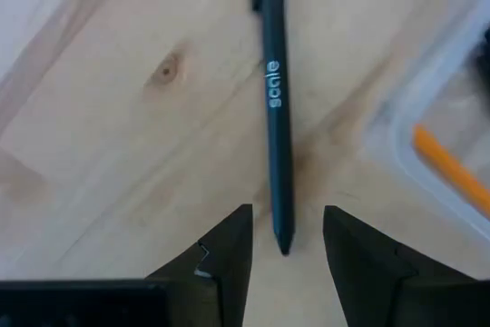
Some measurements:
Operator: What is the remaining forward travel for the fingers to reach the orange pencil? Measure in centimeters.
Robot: 3.3 cm
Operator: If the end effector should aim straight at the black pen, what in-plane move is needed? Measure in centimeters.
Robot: 0.5 cm left, 2.8 cm up
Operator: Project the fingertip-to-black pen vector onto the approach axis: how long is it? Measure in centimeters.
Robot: 2.7 cm
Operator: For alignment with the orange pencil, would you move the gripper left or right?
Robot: Right
